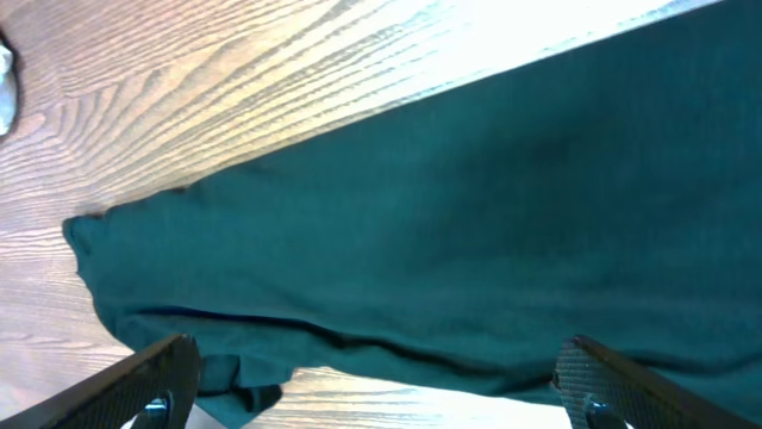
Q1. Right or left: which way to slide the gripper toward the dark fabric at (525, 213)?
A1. Right.

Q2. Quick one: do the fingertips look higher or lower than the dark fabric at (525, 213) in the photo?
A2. Lower.

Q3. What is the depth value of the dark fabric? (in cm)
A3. 23 cm.

